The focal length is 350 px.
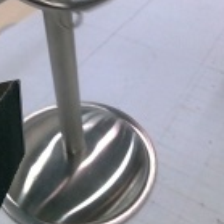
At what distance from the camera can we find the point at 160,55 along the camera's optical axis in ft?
1.440

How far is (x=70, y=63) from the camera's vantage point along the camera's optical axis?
239 millimetres

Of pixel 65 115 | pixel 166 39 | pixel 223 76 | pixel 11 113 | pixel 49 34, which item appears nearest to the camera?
pixel 11 113

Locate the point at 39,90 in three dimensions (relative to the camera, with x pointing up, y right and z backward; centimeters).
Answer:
(2.4, -8.1, -39.0)

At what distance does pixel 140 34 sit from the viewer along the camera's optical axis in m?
0.471

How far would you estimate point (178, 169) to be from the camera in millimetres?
322

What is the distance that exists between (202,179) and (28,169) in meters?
0.153

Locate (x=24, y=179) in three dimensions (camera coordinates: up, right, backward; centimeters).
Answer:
(-5.8, -7.5, -30.3)

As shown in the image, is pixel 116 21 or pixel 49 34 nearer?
pixel 49 34

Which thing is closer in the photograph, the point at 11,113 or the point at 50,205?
the point at 11,113

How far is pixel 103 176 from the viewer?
0.307 meters

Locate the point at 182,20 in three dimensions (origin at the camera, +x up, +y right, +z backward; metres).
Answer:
(0.132, 0.102, -0.498)

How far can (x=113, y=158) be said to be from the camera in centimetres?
31.9

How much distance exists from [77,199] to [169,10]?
336 mm

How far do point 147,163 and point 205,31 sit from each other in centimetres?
24.3

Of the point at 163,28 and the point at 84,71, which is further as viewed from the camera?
the point at 163,28

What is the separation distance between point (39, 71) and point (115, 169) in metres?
0.168

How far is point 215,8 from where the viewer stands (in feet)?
1.715

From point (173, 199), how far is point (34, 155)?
12.7 cm

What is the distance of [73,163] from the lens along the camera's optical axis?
1.017 ft

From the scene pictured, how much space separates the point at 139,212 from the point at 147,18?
0.300 meters

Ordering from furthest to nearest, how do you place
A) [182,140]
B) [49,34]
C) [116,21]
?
[116,21]
[182,140]
[49,34]

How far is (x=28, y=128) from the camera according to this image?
344 millimetres
